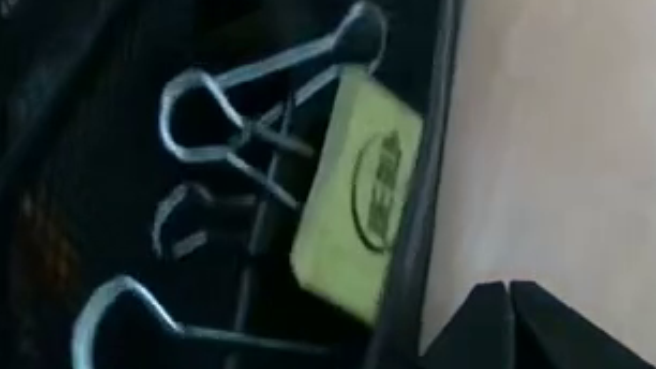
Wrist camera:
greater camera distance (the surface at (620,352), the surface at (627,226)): the surface at (627,226)
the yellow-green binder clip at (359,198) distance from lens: 126mm
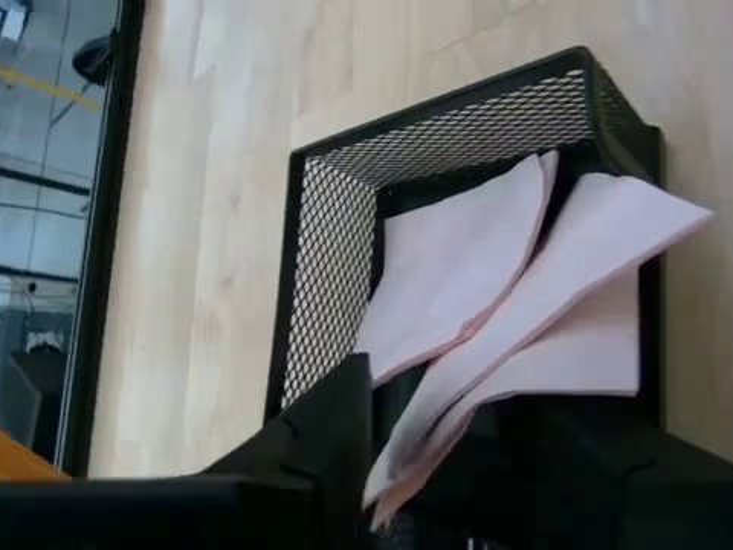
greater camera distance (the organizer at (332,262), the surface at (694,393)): the organizer at (332,262)
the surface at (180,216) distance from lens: 349mm
